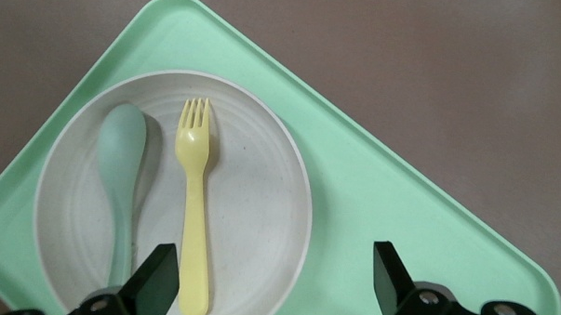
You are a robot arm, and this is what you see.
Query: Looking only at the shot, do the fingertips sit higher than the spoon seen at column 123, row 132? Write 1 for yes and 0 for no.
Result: 0.
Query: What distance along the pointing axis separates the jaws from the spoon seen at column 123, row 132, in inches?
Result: 3.4 inches.
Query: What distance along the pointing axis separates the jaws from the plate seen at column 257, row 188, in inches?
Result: 4.1 inches.
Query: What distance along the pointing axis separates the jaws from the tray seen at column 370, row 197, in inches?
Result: 3.9 inches.
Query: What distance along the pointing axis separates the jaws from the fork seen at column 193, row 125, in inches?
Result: 4.1 inches.
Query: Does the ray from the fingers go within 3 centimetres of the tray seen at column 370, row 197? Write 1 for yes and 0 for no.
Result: 0
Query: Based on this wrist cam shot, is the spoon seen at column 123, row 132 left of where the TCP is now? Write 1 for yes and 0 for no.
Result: 1
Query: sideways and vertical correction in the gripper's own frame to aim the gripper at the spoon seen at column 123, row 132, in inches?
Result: 4.3 inches left; 1.7 inches up.
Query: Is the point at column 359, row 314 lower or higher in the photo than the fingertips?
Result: Lower.
